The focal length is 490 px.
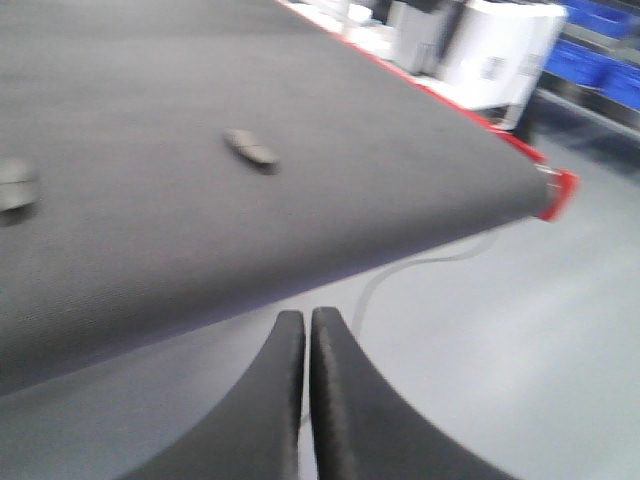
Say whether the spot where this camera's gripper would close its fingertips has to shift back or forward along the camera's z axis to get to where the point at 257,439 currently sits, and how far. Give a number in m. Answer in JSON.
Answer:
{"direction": "back", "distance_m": 0.054}

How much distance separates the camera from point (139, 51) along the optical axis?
94.2cm

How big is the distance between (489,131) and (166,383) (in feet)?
3.241

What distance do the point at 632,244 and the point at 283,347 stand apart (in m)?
2.648

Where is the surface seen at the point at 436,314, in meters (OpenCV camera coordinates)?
(0.436, 0.327, 1.679)

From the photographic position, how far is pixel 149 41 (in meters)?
0.991

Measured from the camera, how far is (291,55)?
42.21 inches

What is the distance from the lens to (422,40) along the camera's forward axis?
1.883 meters

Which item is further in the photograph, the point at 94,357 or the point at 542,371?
the point at 542,371

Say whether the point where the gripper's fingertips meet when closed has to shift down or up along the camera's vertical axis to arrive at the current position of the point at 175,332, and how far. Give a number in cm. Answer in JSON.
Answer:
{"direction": "down", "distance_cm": 8.5}

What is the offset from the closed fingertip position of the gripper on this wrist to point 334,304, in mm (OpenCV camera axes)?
(87, 256, 1517)

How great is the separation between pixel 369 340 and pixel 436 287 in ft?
1.324

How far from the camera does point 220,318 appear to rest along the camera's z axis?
0.529m

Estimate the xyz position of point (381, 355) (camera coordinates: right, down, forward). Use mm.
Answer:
(221, 414, 1492)

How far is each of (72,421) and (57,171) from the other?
0.828 metres

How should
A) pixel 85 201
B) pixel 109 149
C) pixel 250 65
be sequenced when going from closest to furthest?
pixel 85 201 → pixel 109 149 → pixel 250 65

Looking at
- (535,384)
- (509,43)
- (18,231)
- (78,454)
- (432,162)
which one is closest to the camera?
(18,231)

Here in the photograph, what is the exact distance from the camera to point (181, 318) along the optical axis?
1.619ft

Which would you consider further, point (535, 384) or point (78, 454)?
point (535, 384)

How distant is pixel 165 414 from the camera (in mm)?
1217

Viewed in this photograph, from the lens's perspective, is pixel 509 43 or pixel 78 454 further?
pixel 509 43

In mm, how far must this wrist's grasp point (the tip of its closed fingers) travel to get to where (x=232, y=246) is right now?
427

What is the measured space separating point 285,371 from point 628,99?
3309 mm

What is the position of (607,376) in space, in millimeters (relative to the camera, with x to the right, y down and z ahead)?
(948, 502, 1575)

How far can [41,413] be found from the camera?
1.171 metres

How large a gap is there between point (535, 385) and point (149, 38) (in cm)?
141.6

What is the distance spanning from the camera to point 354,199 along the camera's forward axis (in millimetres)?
657
